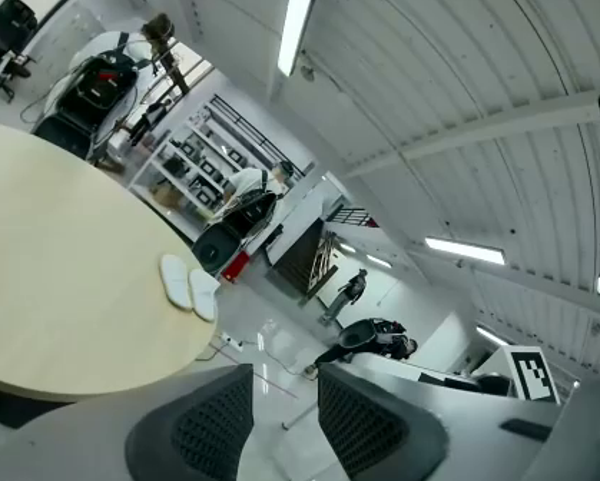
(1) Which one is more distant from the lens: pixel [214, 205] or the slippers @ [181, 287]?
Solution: pixel [214, 205]
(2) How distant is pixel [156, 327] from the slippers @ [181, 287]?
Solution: 0.6 ft
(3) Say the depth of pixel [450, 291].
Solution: 15.1 ft
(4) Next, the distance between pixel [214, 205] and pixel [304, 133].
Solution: 7.1 ft
